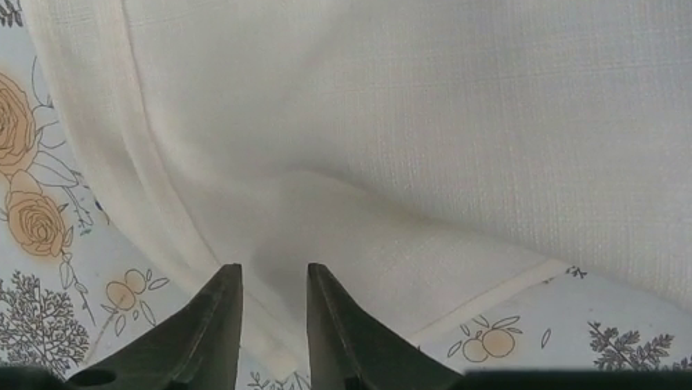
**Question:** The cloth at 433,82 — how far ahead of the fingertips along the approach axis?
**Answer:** around 4.2 centimeters

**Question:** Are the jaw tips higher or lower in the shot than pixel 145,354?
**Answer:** higher

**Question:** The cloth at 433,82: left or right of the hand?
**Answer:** right

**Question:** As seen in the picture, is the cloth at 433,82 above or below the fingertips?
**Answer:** above

